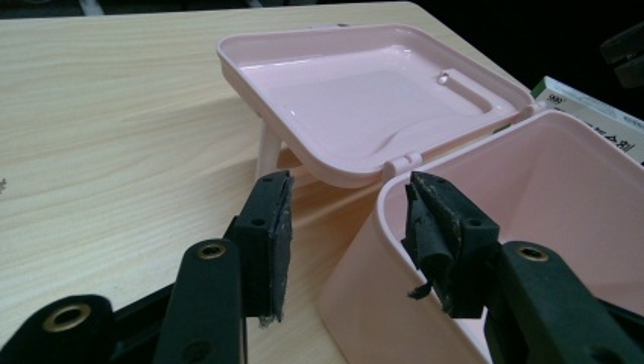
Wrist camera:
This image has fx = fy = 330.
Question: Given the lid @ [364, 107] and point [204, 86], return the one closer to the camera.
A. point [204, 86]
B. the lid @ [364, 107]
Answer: B.

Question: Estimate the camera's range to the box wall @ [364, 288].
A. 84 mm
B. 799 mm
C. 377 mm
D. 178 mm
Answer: D.

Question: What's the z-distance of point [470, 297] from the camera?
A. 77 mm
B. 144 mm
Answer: A.

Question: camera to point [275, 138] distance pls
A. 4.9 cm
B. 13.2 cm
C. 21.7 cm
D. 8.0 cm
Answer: C.

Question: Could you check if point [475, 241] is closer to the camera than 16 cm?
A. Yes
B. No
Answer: A.

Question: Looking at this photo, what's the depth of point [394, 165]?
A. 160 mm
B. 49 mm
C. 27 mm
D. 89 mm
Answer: A.

